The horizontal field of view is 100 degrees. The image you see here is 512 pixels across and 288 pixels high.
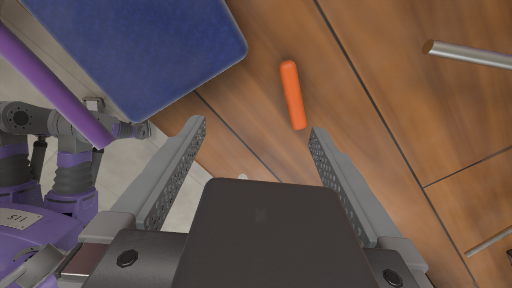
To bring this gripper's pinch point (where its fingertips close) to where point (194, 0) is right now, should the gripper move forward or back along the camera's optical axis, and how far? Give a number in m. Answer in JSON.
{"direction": "back", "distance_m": 0.028}

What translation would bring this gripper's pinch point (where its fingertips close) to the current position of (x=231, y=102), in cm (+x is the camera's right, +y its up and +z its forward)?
(-2.4, 2.8, 3.2)

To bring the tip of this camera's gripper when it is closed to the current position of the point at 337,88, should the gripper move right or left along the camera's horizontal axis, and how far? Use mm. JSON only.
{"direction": "right", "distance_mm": 70}

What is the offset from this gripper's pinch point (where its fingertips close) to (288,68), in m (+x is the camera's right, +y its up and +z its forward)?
(0.024, 0.050, 0.003)

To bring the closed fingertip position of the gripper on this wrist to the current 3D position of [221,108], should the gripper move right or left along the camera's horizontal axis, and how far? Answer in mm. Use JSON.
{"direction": "left", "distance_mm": 34}

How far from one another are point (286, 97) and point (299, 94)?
0.036 ft

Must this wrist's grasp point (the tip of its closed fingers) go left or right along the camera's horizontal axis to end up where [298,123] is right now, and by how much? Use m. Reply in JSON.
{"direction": "right", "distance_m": 0.036}

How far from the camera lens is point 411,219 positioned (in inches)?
10.63

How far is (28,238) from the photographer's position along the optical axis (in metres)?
0.487

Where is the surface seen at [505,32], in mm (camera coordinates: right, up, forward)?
(194, 87, 168)

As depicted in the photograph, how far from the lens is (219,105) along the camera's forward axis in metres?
0.202

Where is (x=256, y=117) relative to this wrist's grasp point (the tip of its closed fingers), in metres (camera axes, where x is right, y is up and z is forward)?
(-0.001, 0.015, 0.039)

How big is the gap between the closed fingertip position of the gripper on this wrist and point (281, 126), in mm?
49

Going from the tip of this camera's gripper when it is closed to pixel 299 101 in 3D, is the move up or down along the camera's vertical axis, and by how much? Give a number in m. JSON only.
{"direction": "up", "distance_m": 0.026}

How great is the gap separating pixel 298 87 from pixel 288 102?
15 mm

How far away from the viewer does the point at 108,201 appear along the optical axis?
1.298 m

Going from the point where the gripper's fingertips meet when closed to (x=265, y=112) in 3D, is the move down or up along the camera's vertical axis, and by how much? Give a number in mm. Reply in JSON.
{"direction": "up", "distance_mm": 20}

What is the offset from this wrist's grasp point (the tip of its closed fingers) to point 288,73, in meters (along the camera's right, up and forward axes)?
(0.024, 0.046, 0.005)

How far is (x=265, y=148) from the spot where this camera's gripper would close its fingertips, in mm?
58

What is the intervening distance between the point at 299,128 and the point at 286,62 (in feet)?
0.192
